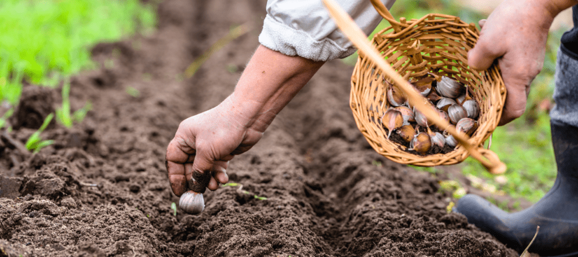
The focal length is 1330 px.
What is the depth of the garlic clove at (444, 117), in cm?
214.6
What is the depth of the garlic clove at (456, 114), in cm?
213.0
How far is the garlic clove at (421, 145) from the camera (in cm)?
211.1
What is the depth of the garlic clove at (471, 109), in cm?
212.6
